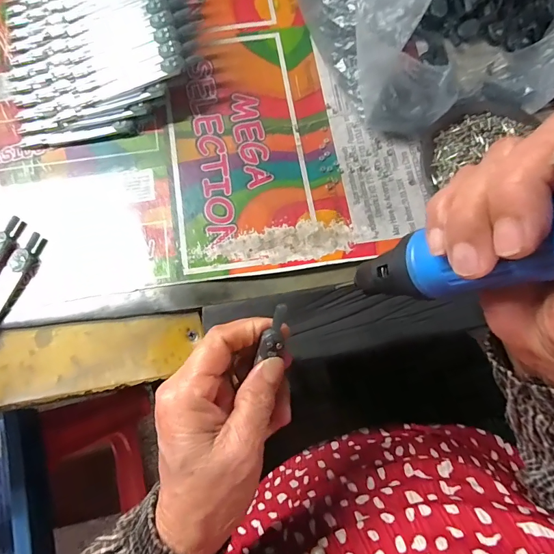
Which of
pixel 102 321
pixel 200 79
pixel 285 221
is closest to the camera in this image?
pixel 102 321

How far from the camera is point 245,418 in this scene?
0.649 feet

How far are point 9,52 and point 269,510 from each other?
1.525 feet

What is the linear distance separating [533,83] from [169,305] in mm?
345

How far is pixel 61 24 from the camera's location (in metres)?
0.328

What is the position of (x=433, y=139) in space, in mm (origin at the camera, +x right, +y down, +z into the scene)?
(125, -110, 321)

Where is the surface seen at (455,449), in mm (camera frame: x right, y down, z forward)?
(157, 152, 340)

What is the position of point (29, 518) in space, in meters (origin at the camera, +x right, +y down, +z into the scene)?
(-0.224, 0.218, 0.325)

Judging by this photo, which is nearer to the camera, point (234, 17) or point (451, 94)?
point (451, 94)

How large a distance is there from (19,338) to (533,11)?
1.677 ft

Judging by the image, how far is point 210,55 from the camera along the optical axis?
13.72 inches

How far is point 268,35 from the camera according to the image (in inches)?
14.05

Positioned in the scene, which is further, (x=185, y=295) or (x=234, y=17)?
(x=234, y=17)

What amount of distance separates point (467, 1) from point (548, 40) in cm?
7.9

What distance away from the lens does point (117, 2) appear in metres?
0.323

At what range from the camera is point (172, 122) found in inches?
12.98

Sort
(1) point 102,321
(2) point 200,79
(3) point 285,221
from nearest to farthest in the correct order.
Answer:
(1) point 102,321 < (3) point 285,221 < (2) point 200,79

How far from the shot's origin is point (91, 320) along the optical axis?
27.5 cm

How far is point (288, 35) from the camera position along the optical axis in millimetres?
357

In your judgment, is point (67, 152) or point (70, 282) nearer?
point (70, 282)

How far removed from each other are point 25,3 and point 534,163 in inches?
17.17

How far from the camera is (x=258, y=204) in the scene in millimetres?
312

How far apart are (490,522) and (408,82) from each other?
0.287m
